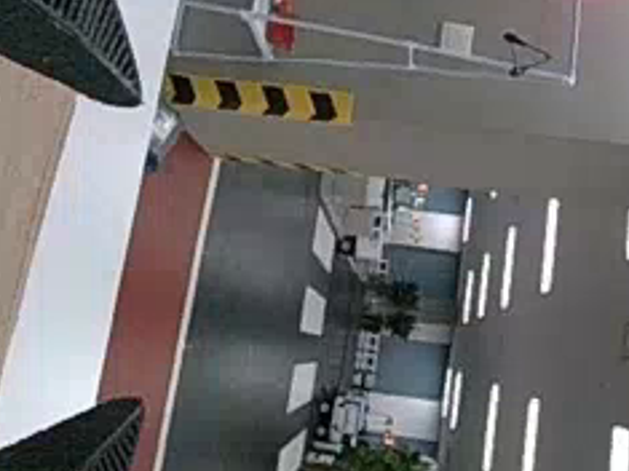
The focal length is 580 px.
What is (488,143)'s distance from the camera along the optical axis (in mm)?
2282

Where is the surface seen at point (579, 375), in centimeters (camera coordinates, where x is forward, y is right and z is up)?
(478.4, 229.0, -121.6)

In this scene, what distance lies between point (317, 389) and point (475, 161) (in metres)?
6.79

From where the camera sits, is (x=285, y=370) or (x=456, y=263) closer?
(x=285, y=370)

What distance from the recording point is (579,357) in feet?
15.92

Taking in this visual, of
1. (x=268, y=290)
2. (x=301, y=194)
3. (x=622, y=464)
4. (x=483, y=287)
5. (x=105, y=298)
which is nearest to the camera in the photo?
(x=105, y=298)

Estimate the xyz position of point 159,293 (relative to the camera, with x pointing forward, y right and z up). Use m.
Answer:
(2.815, -0.722, -0.273)

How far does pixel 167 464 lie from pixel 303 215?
320.9cm

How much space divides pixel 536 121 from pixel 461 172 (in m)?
0.57

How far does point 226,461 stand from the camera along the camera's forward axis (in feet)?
13.89

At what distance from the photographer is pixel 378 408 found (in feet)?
36.22

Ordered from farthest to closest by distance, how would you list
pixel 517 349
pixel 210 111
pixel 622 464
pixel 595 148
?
pixel 517 349, pixel 622 464, pixel 210 111, pixel 595 148

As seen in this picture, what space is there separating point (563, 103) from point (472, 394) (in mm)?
8510

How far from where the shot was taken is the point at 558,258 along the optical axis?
606.3 centimetres

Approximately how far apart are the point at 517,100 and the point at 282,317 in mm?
3828

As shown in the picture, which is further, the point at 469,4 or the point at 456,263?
the point at 456,263

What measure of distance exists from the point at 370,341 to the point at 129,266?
914.6 centimetres

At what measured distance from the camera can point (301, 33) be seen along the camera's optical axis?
2350 mm

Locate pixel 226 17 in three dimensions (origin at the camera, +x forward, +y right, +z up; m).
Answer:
(2.378, -0.345, 0.869)

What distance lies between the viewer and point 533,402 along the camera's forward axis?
6.08m

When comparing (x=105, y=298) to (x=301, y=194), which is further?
(x=301, y=194)

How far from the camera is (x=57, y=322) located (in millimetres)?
497

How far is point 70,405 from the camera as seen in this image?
531 millimetres
